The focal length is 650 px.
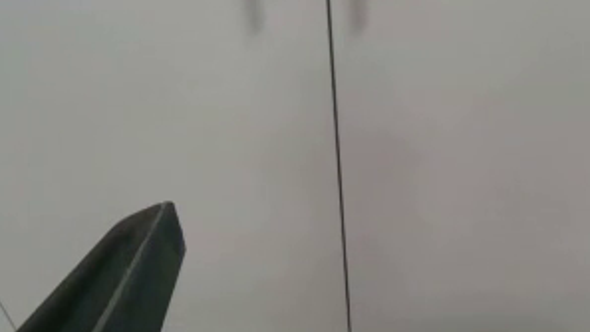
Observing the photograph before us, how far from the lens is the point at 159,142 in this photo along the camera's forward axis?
607 mm

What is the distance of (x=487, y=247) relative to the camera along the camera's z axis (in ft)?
2.087

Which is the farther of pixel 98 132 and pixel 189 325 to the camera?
pixel 189 325

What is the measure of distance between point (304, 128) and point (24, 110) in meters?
0.249

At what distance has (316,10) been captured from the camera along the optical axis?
0.522 metres

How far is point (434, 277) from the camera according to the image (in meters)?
0.666

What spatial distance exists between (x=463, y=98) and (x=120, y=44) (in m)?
0.290

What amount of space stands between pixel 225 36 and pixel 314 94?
87 millimetres

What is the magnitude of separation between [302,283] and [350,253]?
70mm

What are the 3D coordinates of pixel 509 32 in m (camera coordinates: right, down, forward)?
(0.173, -0.107, 0.510)

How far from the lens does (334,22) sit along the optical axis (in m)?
0.525

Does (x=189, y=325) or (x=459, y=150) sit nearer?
(x=459, y=150)

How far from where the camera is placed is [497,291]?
66.8 cm

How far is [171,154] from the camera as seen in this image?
2.008ft

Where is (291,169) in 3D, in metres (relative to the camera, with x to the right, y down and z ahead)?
(-0.002, 0.006, 0.608)

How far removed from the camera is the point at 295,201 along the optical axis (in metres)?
0.628

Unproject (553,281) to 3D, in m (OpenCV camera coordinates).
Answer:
(0.281, 0.124, 0.652)

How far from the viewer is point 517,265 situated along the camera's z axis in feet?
2.117

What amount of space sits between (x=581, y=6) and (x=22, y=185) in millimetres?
532

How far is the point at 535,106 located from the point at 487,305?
249 millimetres
